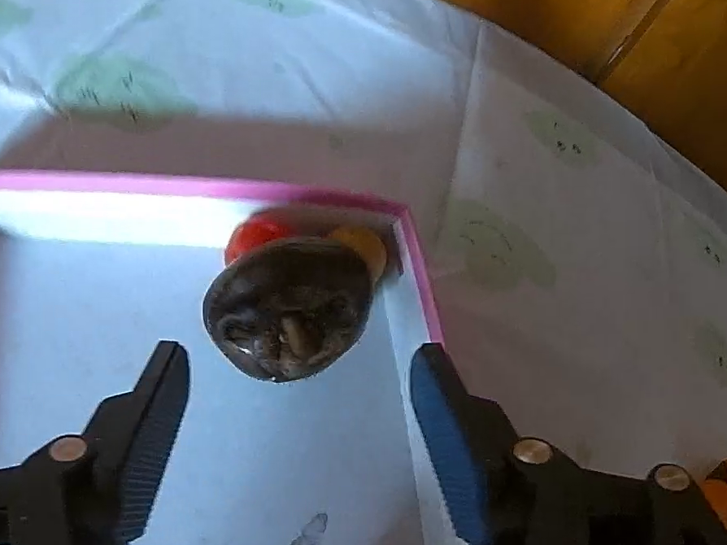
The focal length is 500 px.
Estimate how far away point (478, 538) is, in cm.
6.3
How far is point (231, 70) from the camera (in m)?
0.228
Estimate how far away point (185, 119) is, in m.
0.205
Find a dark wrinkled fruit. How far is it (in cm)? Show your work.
Pixel: (290, 304)
Endpoints: (226, 356), (357, 255)
Span in pixels = sqrt((357 - 226)^2 + (356 - 255)^2) = 165 px
Actual span ≈ 4.7 cm
Distance from the camera = focal length * actual span / span in pixels = 500 * 4.7 / 165 = 14.2 cm
